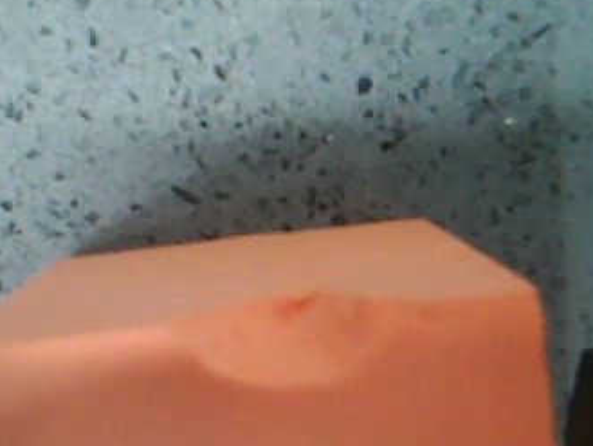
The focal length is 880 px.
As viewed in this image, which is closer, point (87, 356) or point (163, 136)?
point (87, 356)

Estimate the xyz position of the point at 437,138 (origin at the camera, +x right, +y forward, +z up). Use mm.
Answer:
(22, 140, 13)

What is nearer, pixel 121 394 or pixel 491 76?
pixel 121 394

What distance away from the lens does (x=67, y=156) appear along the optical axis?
0.137m

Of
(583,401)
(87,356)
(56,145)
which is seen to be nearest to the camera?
(87,356)

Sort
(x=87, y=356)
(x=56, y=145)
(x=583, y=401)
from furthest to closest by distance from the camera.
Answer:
(x=56, y=145)
(x=583, y=401)
(x=87, y=356)

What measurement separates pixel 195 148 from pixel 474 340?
0.219 ft

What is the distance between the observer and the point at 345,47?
13.7 centimetres

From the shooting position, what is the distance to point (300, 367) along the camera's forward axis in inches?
3.33

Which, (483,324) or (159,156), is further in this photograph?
(159,156)

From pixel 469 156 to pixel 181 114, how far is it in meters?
0.046

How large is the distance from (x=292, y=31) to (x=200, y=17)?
0.57 inches

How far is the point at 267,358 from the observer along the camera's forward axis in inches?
3.33

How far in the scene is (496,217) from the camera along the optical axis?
0.142 meters

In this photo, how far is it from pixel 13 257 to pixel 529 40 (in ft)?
0.289

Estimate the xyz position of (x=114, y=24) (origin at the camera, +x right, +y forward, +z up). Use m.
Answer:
(-0.028, 0.136, 0.031)

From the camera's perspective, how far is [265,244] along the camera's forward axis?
127 mm

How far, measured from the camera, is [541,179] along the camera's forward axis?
0.465 ft

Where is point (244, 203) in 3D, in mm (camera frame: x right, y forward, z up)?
(-8, 139, 3)

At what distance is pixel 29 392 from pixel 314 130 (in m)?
0.069

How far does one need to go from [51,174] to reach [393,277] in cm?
6.6

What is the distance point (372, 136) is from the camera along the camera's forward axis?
0.139 metres

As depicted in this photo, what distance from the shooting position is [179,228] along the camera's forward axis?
13.9 centimetres
